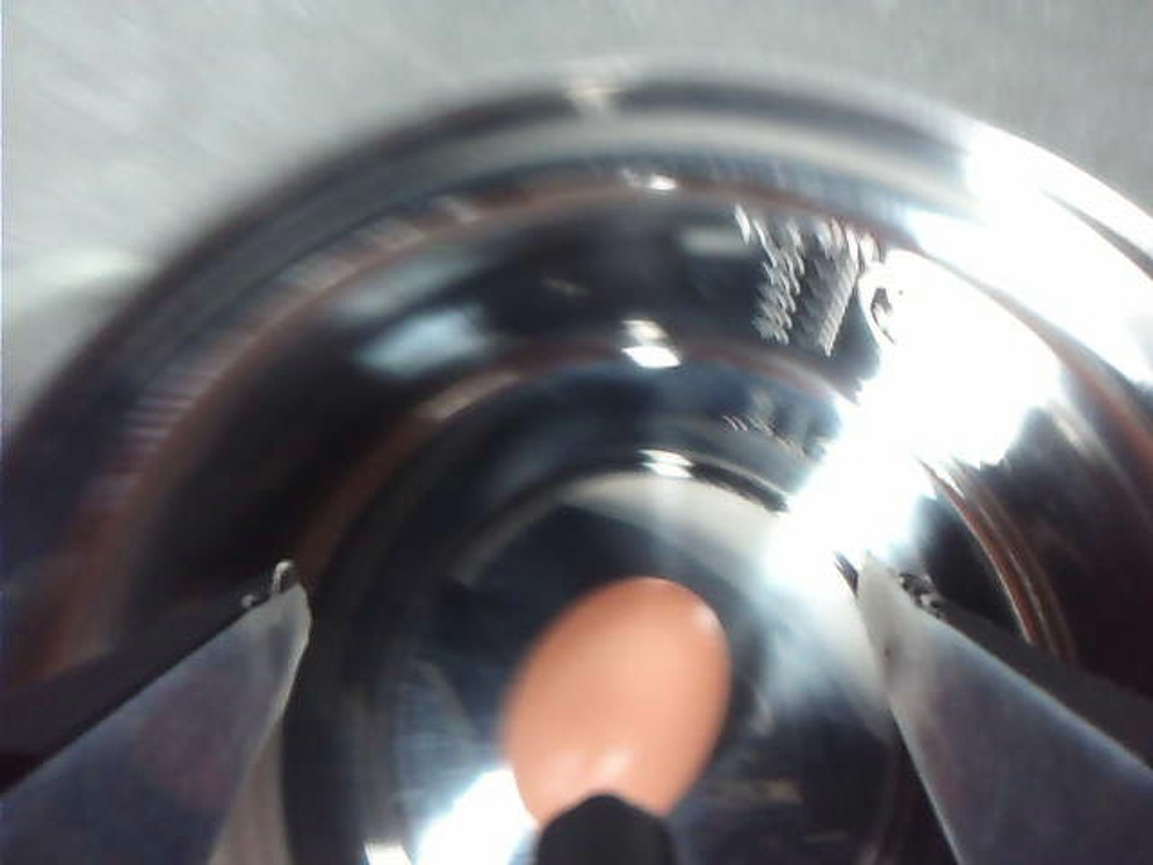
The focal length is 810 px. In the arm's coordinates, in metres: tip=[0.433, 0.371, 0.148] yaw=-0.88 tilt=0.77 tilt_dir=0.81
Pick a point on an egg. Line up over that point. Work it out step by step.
Egg: pixel (618, 694)
Going straight down, the gripper lands at: (608, 621)
Gap right in the picture: about 0.002 m
Gap up in the picture: about -0.015 m
Picture right, in the arm's axes = (cos(yaw), sin(yaw)) = (cos(-0.88), sin(-0.88)) = (0.637, -0.771)
Picture up, in the arm's axes = (-sin(yaw), cos(yaw)) = (0.771, 0.637)
Move = gap right * picture right + gap up * picture up = 0.002 * (0.637, -0.771) + (-0.015) * (0.771, 0.637) = (-0.010, -0.011) m
New position = tip + move = (0.433, 0.371) + (-0.010, -0.011) = (0.423, 0.360) m
Length of the move = sqrt((-0.010)^2 + (-0.011)^2) = 0.015 m
Lined up before moving (within 0.02 m)? 0.015 < 0.02, so yes
